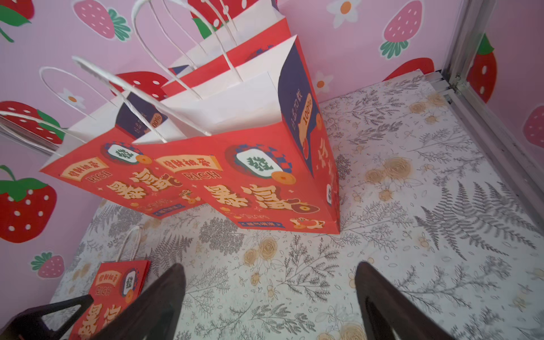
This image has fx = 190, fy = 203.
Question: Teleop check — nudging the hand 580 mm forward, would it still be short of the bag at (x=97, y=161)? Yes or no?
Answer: No

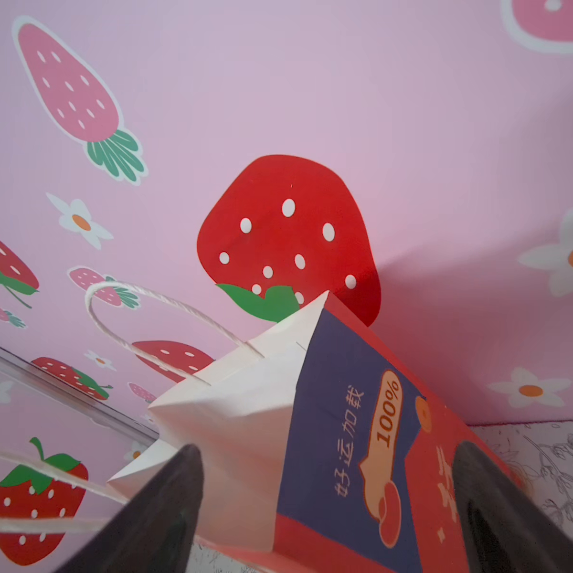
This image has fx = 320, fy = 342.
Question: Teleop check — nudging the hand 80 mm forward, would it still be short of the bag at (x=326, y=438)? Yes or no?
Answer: No

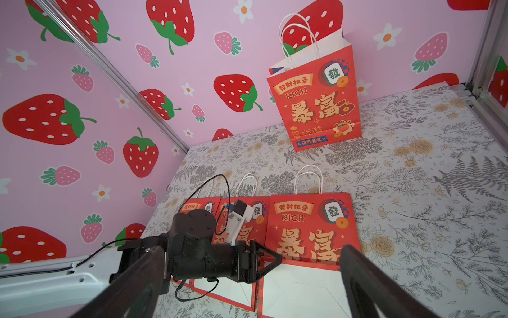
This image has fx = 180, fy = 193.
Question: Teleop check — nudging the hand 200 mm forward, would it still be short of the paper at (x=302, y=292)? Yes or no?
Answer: No

